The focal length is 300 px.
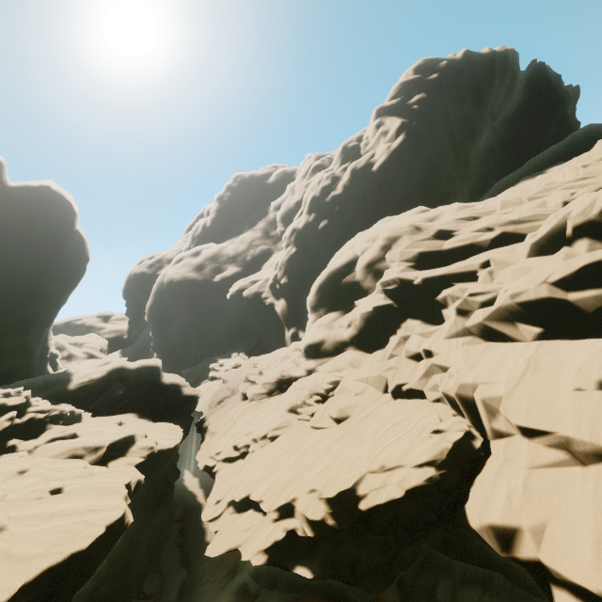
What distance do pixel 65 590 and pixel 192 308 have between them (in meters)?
62.3

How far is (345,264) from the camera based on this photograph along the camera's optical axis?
25.9 metres

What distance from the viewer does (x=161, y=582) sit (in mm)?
22750

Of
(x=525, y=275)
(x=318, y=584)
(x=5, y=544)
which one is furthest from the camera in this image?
(x=318, y=584)

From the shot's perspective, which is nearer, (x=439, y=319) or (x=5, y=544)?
(x=5, y=544)

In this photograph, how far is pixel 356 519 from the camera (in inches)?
368

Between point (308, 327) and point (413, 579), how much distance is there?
19165 mm

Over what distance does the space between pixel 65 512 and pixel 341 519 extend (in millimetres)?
8158

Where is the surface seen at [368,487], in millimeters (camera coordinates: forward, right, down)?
(9375, 2095, 5815)

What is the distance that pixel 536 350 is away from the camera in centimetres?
1079

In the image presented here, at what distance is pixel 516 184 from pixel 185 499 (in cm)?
4650

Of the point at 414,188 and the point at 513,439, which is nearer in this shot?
the point at 513,439

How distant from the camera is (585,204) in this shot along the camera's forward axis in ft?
36.2

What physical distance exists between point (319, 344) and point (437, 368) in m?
12.4

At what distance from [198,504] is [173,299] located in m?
48.8

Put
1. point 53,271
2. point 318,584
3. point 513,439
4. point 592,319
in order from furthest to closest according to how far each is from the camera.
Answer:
1. point 53,271
2. point 318,584
3. point 592,319
4. point 513,439

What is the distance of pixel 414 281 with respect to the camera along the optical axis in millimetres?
17719

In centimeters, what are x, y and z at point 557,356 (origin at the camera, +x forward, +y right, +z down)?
(972, 828, 181)

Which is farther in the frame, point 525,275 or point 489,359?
point 525,275

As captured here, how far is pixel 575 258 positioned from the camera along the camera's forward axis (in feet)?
37.1

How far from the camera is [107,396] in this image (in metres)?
25.1

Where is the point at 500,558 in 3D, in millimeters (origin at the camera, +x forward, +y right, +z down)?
(10211, 6781, 8727)

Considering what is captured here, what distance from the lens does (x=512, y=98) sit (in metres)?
45.3
